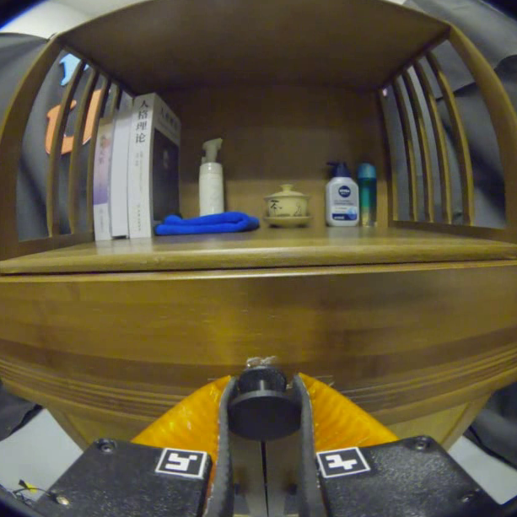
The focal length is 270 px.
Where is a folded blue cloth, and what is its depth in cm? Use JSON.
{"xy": [208, 224], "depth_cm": 38.1}
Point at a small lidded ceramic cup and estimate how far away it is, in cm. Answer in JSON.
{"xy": [286, 204], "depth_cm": 44.1}
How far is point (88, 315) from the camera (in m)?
0.15
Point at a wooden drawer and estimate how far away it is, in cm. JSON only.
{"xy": [261, 326], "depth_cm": 15.5}
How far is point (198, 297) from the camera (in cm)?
15.0
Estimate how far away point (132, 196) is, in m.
0.35
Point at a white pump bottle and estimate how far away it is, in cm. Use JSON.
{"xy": [211, 179], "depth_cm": 45.7}
